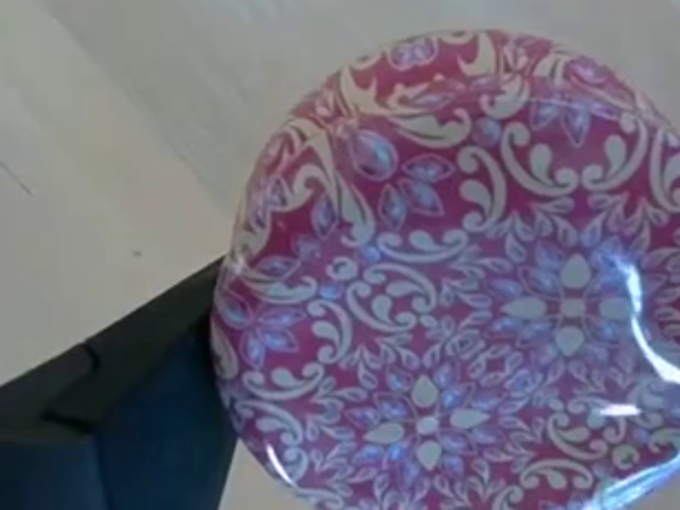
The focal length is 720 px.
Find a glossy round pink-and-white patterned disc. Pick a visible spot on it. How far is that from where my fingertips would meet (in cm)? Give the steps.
Where the fingertips would meet: pixel (472, 287), depth ≈ 10.9 cm
Glossy round pink-and-white patterned disc: pixel (489, 285), depth ≈ 7.7 cm
Forward = object depth - fingertip depth = 7.7 - 10.9 = -3.2 cm
Right of the fingertips ≈ -0.1 cm
Down from the fingertips ≈ -0.6 cm
Distance = √(forward² + right² + down²) = √((-3.2)² + (-0.1)² + (-0.6)²) = 3.3 cm
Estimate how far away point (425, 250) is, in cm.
7.5
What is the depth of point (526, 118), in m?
0.070
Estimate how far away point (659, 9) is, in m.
0.293
